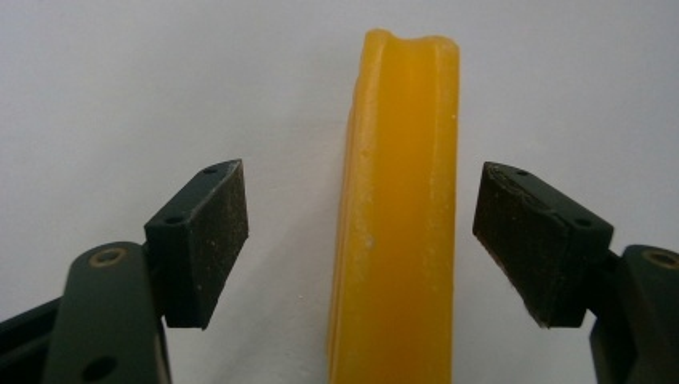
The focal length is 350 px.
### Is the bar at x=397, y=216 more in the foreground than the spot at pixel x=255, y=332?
Yes.

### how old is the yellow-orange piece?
Can't tell from the photo.

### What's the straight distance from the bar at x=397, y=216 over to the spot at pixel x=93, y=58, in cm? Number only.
17.2

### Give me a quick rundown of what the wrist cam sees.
A long yellow-orange piece with a groove down it sits between two open black gripper fingers. The background is a plain pale grey-white surface. Nothing else is in view.

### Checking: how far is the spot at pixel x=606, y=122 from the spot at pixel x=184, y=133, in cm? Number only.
20.8

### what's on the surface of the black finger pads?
Small pale specks, like dust.

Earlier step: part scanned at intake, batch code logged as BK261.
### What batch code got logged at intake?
The batch code logged was BK261.

